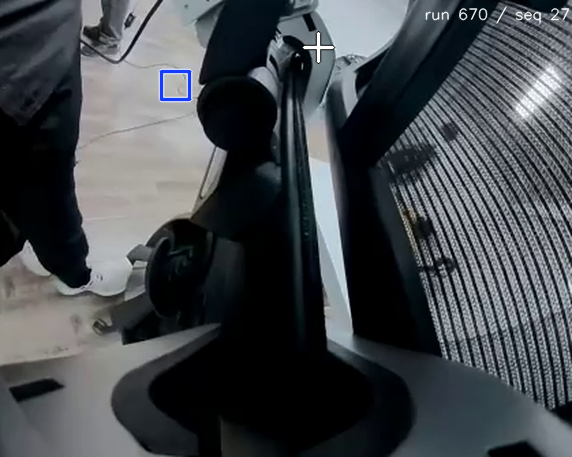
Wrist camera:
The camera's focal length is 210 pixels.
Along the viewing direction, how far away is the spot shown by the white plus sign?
0.131 meters

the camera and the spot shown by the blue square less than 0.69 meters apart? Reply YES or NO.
NO

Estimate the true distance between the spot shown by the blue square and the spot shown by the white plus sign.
1.717 meters

